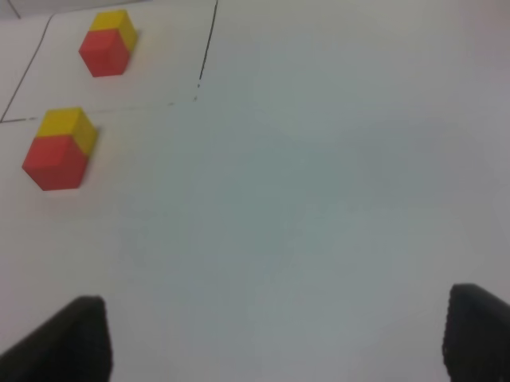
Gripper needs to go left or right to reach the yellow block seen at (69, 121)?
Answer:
I'm going with left.
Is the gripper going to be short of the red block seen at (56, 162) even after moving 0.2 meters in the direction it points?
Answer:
Yes
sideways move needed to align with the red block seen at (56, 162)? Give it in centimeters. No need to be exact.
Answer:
Maybe 18 centimeters to the left.
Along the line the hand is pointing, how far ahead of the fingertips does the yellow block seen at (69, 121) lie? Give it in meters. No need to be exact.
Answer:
0.39 meters more.
